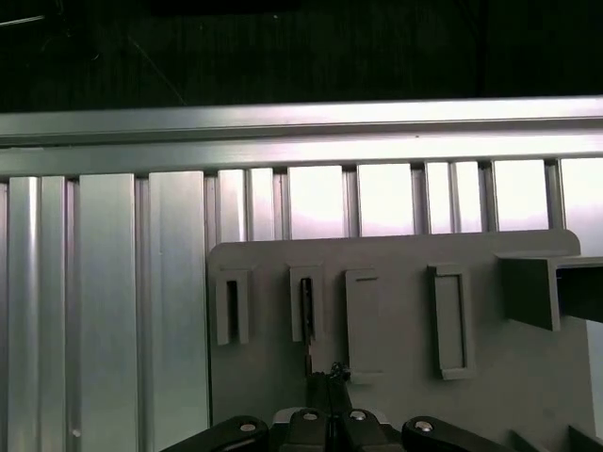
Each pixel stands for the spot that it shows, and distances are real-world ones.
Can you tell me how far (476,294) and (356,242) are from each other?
0.072 metres

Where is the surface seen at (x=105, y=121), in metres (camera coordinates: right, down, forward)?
(-0.112, -0.062, 0.210)

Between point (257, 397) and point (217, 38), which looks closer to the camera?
point (257, 397)

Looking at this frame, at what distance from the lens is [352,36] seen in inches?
42.54

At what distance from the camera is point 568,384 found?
0.202 m

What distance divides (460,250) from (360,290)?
62mm

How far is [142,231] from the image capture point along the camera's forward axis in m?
0.209

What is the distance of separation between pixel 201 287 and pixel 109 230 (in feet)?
0.200

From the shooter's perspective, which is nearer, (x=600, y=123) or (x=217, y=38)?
(x=600, y=123)

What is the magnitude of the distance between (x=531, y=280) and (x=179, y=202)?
0.187 m

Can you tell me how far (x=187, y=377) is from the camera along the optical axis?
0.667 feet

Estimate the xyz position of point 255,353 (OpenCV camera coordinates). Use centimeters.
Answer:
(-2.5, 6.7, 20.0)

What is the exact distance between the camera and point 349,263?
0.203 metres

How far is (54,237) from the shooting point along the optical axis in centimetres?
20.7

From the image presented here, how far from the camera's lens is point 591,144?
217 millimetres

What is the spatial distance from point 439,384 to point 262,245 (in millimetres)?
122

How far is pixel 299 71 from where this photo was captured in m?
1.070

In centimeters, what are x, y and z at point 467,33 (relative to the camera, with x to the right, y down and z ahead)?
(48.9, -57.9, 108.5)

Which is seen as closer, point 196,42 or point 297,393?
point 297,393

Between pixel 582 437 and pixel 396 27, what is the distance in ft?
3.746

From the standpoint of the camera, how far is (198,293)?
8.11 inches
